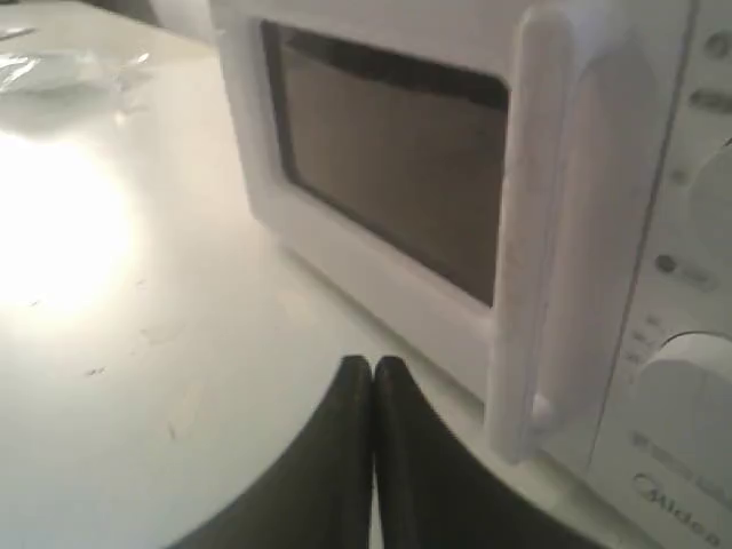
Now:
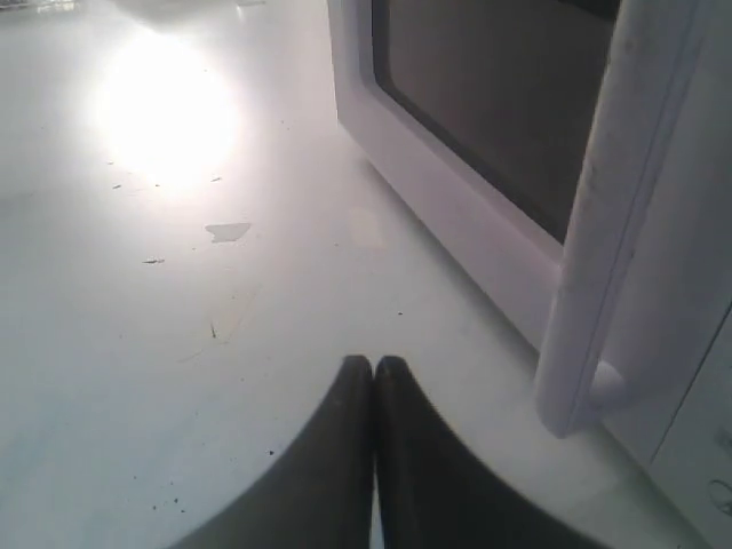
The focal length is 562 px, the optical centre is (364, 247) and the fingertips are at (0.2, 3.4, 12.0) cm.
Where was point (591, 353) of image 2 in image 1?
[530, 387]
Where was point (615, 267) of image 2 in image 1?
[537, 317]
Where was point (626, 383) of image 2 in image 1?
[555, 407]
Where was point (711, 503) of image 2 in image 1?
[639, 495]
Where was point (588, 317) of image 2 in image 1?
[523, 359]
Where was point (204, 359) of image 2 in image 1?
[169, 458]
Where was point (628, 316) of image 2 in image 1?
[548, 353]
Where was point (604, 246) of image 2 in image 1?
[527, 303]
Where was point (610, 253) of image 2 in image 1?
[532, 307]
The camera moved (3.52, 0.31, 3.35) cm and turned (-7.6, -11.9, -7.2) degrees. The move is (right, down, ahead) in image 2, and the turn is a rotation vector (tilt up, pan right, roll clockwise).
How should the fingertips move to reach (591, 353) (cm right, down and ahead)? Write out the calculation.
Same point in image 1: (530, 387)
Lens distortion: small
Corrected for the turn = (530, 387) rotated by (7.6, 11.9, 7.2) degrees = (644, 346)
Disparity in x = 644 − 591 = 53 px
Pixels from centre = 644 − 364 = 280 px
Depth = (focal length × move right − pixels from centre × move ahead) / disparity = (562 × 3.52 − 280 × 3.35) / 53 = (1978.24 − 938) / 53 = 1040.24 / 53 = 19.6 cm
Right of the camera = (x − centre x) × depth / focal length = (591 − 364) × 19.6 / 562 = 7.9 cm
Down from the camera = (y − centre y) × depth / focal length = (353 − 247) × 19.6 / 562 = 3.7 cm
Offset = (right, down, depth) − fingertips = (7.9, 3.7, 19.6) − (0.2, 3.4, 12.0) = (7.7, 0.3, 7.6) cm
Between the fingers? no
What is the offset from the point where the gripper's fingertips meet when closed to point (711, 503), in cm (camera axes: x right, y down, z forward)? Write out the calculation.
Same point in image 1: (639, 495)
Lens distortion: small
Corrected for the turn = (639, 495) rotated by (7.6, 11.9, 7.2) degrees = (748, 477)
Disparity in x = 748 − 711 = 37 px
Pixels from centre = 748 − 364 = 384 px
Depth = (focal length × move right − pixels from centre × move ahead) / disparity = (562 × 3.52 − 384 × 3.35) / 37 = (1978.24 − 1286.4) / 37 = 691.84 / 37 = 18.7 cm
Right of the camera = (x − centre x) × depth / focal length = (711 − 364) × 18.7 / 562 = 11.5 cm
Down from the camera = (y − centre y) × depth / focal length = (503 − 247) × 18.7 / 562 = 8.5 cm
Offset = (right, down, depth) − fingertips = (11.5, 8.5, 18.7) − (0.2, 3.4, 12.0) = (11.3, 5.1, 6.7) cm
Between the fingers? no
